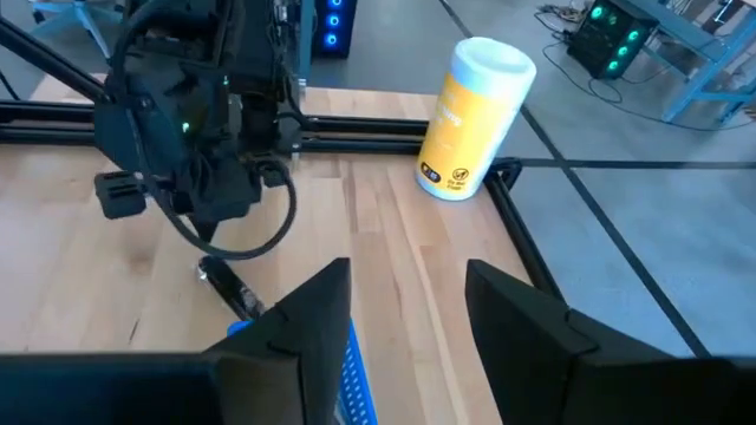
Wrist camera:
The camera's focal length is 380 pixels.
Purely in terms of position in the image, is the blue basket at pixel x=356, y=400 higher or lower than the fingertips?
lower
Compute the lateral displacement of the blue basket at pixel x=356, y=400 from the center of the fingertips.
2.9 cm to the left
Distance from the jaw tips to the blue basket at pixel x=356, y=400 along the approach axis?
~16.1 cm
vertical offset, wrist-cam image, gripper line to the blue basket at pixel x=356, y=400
21.9 cm down
